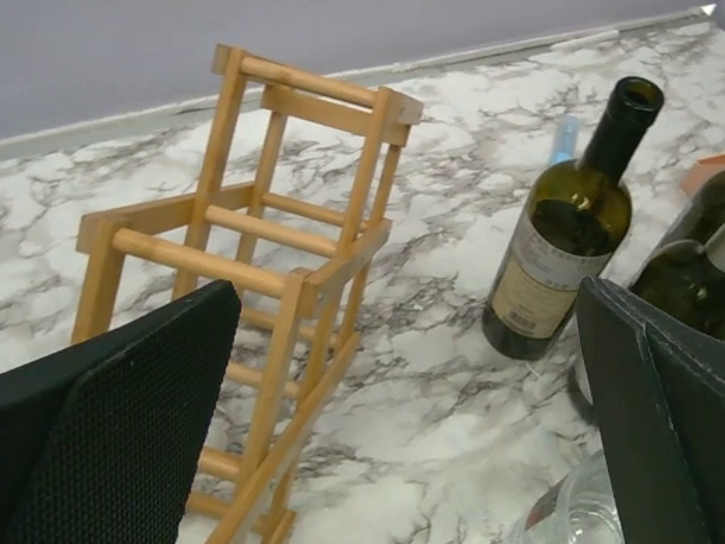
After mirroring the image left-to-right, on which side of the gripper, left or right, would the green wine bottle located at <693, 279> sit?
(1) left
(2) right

(1)

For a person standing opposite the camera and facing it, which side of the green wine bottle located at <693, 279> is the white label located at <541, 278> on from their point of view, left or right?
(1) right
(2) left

(1)

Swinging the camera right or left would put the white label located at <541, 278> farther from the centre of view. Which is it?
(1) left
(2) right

(1)

